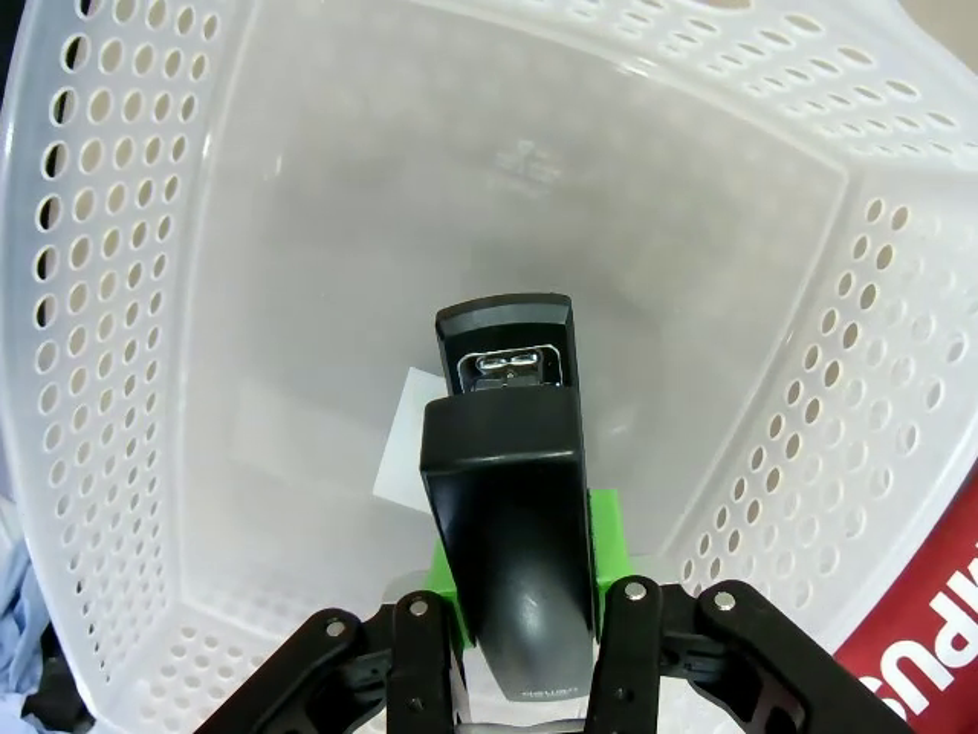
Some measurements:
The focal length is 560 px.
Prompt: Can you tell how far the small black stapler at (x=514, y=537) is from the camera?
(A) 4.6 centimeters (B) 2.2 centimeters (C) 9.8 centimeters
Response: C

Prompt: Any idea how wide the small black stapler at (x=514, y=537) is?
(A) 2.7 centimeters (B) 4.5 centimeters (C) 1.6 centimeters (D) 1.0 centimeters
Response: A

